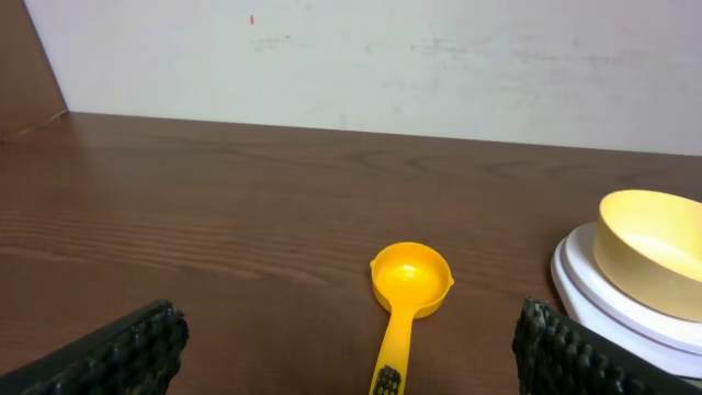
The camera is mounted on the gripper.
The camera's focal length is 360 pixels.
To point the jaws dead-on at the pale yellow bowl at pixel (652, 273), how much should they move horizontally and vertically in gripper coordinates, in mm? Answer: 207 mm right / 83 mm down.
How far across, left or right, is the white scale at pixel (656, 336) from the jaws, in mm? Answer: 216 mm right.
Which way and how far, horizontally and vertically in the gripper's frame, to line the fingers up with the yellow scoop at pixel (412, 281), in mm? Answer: 52 mm right / 130 mm down.
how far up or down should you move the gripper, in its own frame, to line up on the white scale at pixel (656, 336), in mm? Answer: 127 mm down.
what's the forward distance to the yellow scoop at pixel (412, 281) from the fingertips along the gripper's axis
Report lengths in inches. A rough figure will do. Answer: About 7 in.
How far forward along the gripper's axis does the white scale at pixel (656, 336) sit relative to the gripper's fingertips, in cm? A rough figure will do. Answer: About 11 cm.
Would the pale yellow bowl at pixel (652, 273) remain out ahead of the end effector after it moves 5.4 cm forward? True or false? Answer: True.
